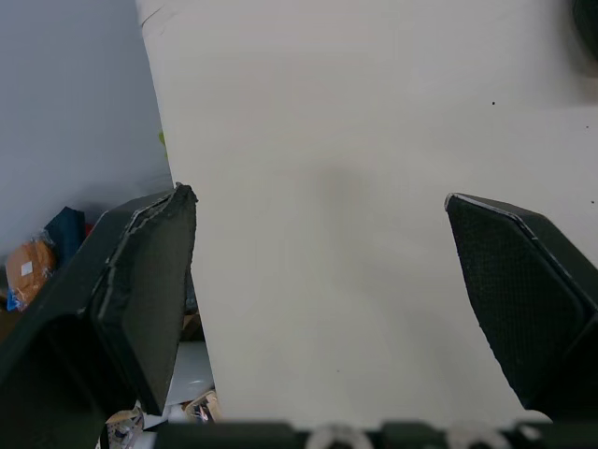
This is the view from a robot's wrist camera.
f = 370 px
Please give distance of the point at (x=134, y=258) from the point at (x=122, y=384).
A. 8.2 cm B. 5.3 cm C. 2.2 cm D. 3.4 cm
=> C
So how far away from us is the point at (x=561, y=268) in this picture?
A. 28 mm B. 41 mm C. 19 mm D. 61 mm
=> D
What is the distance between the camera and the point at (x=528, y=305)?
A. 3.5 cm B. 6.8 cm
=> B
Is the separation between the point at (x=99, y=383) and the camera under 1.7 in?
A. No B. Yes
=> A
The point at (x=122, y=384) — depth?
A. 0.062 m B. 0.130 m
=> A
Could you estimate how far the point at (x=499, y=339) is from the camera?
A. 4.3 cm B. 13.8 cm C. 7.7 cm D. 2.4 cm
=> C
